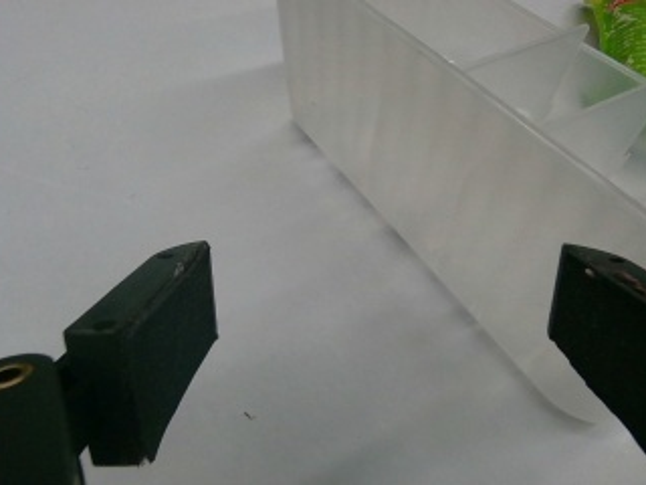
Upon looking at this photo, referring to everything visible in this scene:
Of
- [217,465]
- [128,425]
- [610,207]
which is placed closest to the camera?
[128,425]

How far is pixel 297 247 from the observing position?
20.0 centimetres

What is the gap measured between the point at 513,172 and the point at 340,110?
0.312 ft

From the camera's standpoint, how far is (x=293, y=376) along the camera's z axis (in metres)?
0.163

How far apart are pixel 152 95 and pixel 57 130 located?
54 mm

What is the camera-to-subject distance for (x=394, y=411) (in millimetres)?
157

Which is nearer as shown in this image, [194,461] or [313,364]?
[194,461]

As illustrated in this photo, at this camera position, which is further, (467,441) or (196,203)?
(196,203)

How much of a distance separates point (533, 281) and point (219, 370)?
0.114 metres

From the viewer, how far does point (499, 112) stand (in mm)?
117

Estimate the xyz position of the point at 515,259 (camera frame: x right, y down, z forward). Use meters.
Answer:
(0.062, 0.006, 0.138)

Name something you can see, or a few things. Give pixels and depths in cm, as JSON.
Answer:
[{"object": "box wall", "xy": [437, 150], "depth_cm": 14.8}]

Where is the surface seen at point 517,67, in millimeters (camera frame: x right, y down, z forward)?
(93, -83, 204)

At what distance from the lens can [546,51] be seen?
206mm

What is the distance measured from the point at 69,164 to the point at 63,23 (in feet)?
0.482

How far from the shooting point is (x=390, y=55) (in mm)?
148

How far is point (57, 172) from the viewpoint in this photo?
221mm

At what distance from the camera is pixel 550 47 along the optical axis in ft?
0.671
